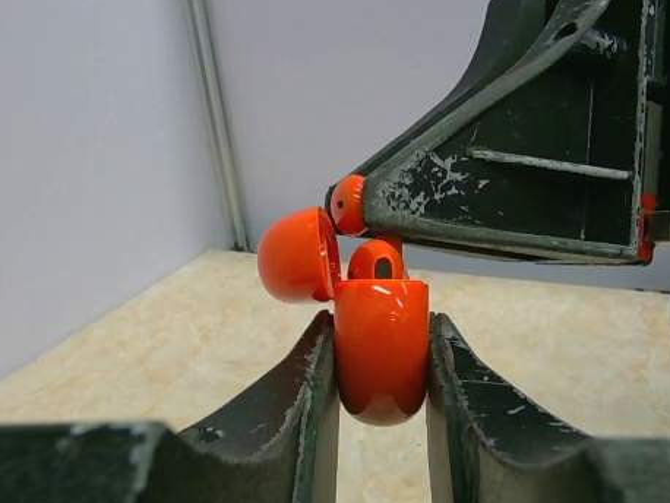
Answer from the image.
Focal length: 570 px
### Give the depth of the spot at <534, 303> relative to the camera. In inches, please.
27.3 inches.

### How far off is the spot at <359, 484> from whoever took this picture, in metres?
0.463 metres.

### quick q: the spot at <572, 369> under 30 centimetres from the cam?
No.

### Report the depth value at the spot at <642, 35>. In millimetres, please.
157 millimetres.

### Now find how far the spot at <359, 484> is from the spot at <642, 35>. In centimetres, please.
40.2 centimetres.

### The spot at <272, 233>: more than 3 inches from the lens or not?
Yes.

